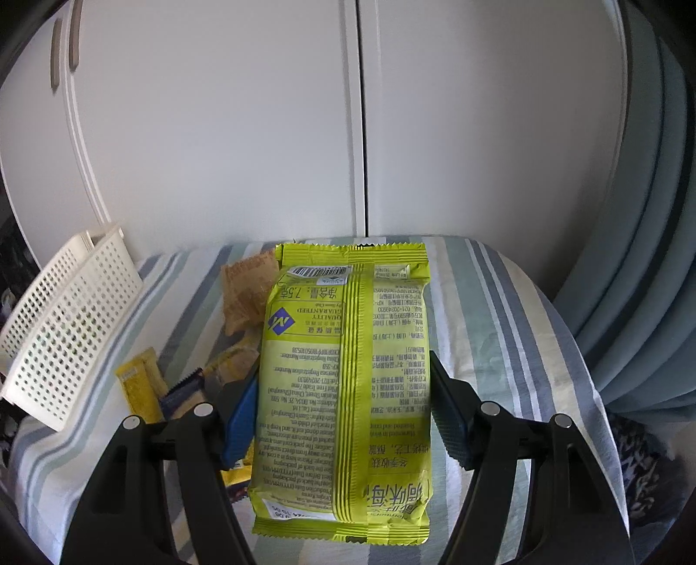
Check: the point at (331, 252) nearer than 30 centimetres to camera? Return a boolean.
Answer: true
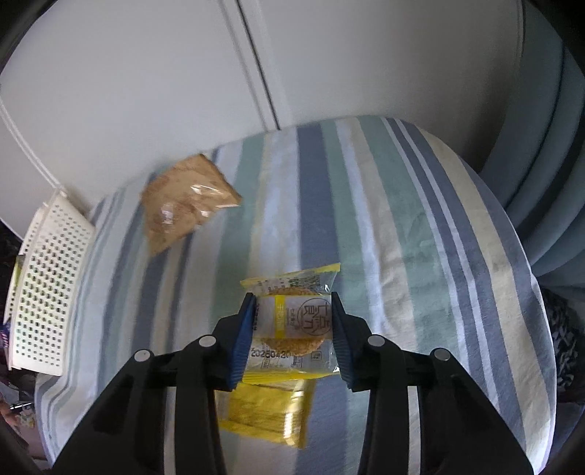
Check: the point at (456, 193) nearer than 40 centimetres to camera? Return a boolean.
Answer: true
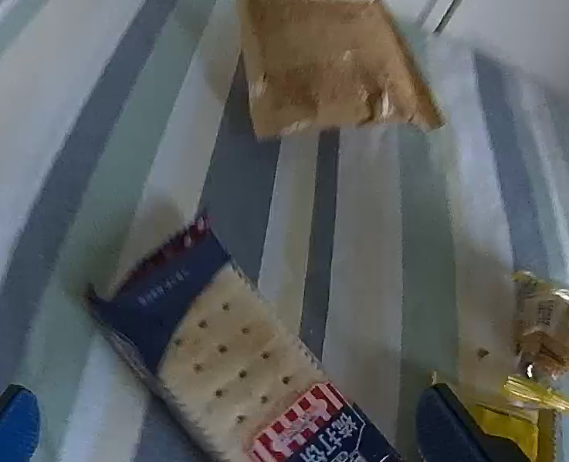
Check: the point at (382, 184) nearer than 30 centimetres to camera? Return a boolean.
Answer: true
